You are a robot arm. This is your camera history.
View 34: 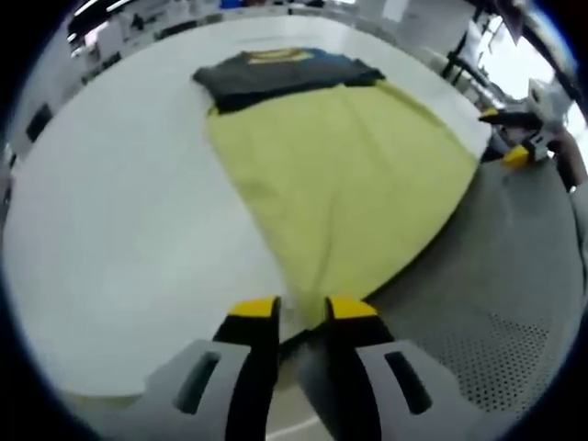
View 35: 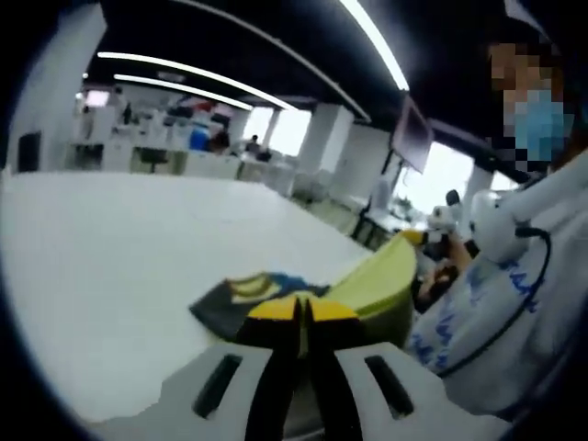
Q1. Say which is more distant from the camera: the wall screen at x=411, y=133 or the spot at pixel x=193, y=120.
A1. spot at pixel x=193, y=120

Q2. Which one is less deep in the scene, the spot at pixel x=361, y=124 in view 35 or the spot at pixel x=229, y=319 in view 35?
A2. spot at pixel x=229, y=319 in view 35

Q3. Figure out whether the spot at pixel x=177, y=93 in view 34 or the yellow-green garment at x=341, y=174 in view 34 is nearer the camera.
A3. yellow-green garment at x=341, y=174 in view 34

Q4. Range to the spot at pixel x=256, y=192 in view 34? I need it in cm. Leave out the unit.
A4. 15.5

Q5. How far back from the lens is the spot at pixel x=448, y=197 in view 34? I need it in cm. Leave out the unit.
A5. 18.2

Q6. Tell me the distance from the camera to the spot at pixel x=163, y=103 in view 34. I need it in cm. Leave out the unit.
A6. 20.4

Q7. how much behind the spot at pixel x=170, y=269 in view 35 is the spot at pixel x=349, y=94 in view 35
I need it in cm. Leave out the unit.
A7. 326.5

